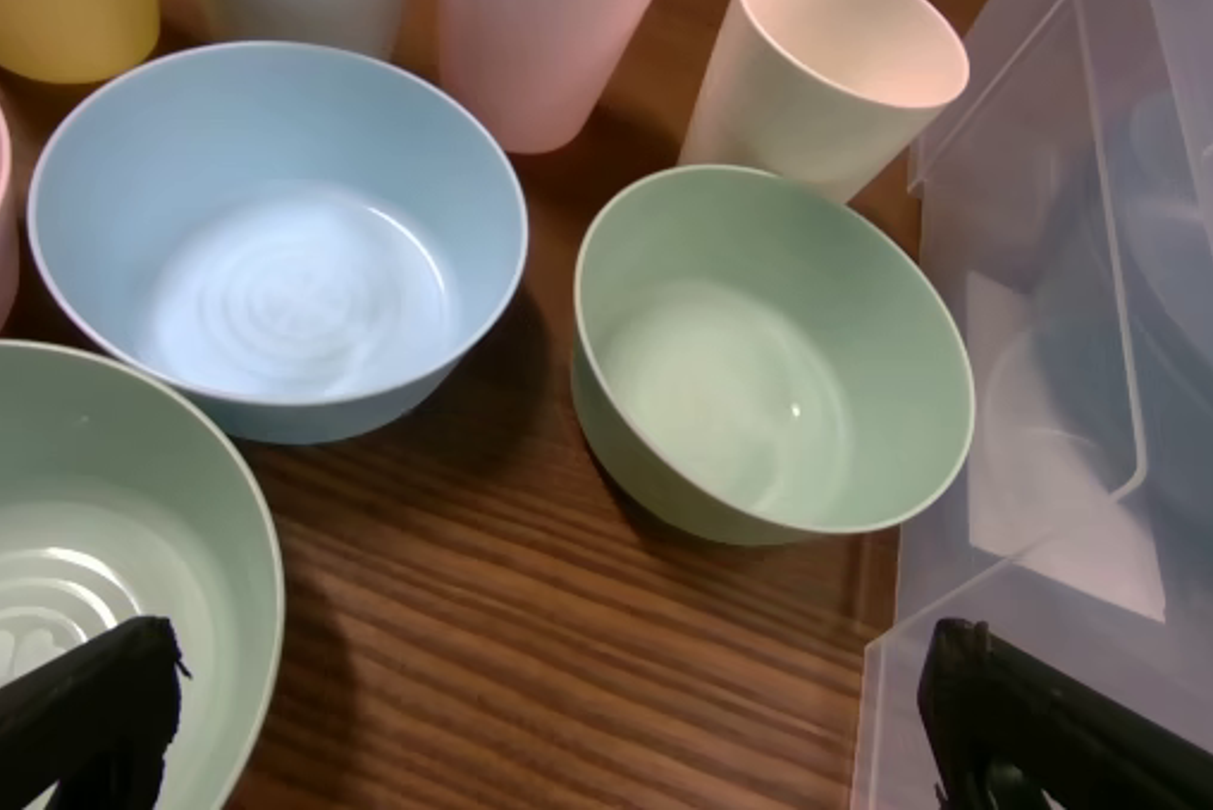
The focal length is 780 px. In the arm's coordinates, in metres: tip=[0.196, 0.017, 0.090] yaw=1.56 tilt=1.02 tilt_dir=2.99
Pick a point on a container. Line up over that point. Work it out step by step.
Container: at (1118, 536)
Spot straight below the gripper: (446, 749)
Offset right in the picture ~ 0.110 m
Offset up in the picture ~ 0.029 m
Picture right, in the arm's axes = (cos(yaw), sin(yaw)) = (cos(1.56), sin(1.56)) = (0.011, 1.000)
Picture up, in the arm's axes = (-sin(yaw), cos(yaw)) = (-1.000, 0.011)
Move = offset right * picture right + offset up * picture up = 0.110 * (0.011, 1.000) + 0.029 * (-1.000, 0.011) = (-0.028, 0.110) m
New position = tip + move = (0.196, 0.017) + (-0.028, 0.110) = (0.168, 0.127) m
Length of the move = sqrt((-0.028)**2 + 0.110**2) = 0.114 m
Lined up to begin with (within 0.02 m)? 0.114 >= 0.02, so no
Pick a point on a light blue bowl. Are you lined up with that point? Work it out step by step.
Light blue bowl: at (280, 213)
Spot straight below the gripper: (446, 749)
Offset right in the picture ~ -0.066 m
Offset up in the picture ~ 0.153 m
Picture right, in the arm's axes = (cos(yaw), sin(yaw)) = (cos(1.56), sin(1.56)) = (0.011, 1.000)
Picture up, in the arm's axes = (-sin(yaw), cos(yaw)) = (-1.000, 0.011)
Move = offset right * picture right + offset up * picture up = -0.066 * (0.011, 1.000) + 0.153 * (-1.000, 0.011) = (-0.154, -0.064) m
New position = tip + move = (0.196, 0.017) + (-0.154, -0.064) = (0.042, -0.047) m
Length of the move = sqrt((-0.154)**2 + (-0.064)**2) = 0.167 m
Lined up (within 0.02 m)? 0.167 >= 0.02, so no
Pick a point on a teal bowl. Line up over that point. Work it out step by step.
Teal bowl: at (774, 378)
Spot straight below the gripper: (446, 749)
Offset right in the picture ~ 0.101 m
Offset up in the picture ~ 0.118 m
Picture right, in the arm's axes = (cos(yaw), sin(yaw)) = (cos(1.56), sin(1.56)) = (0.011, 1.000)
Picture up, in the arm's axes = (-sin(yaw), cos(yaw)) = (-1.000, 0.011)
Move = offset right * picture right + offset up * picture up = 0.101 * (0.011, 1.000) + 0.118 * (-1.000, 0.011) = (-0.117, 0.102) m
New position = tip + move = (0.196, 0.017) + (-0.117, 0.102) = (0.079, 0.119) m
Length of the move = sqrt((-0.117)**2 + 0.102**2) = 0.155 m
Lined up to begin with (within 0.02 m)? 0.155 >= 0.02, so no
